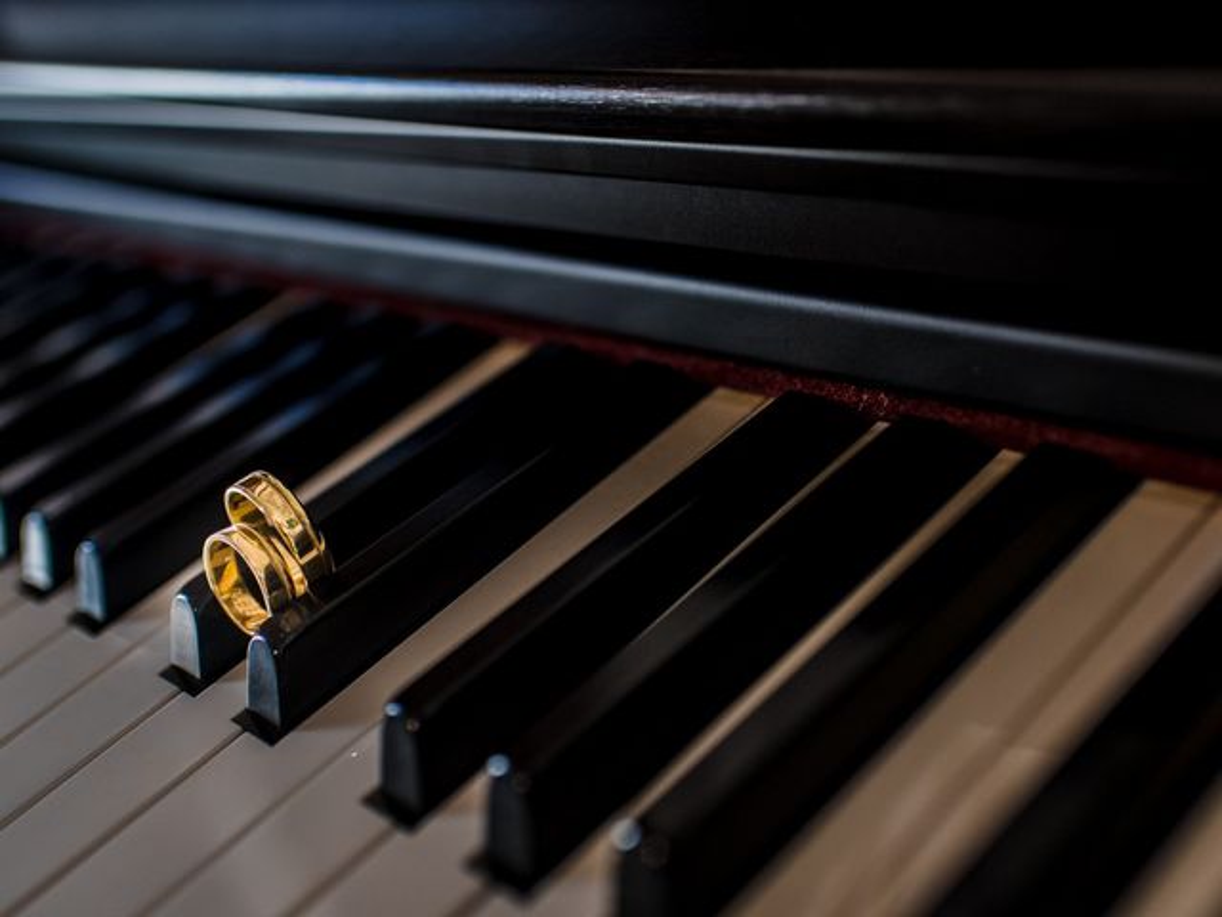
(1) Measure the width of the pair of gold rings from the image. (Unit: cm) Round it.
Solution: 2 centimeters
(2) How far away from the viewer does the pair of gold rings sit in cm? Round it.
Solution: 32 centimeters
